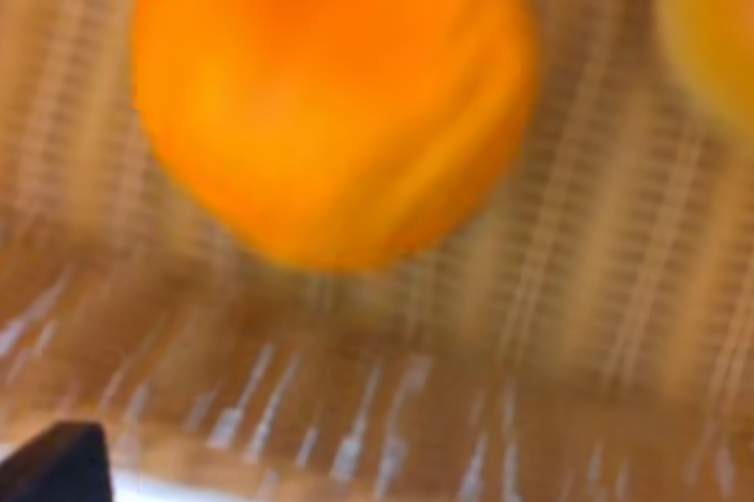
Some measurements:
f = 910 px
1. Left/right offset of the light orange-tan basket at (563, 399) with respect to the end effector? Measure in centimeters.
Looks like 3.4cm right.
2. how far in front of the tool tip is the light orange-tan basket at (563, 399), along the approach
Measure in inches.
3.7in.
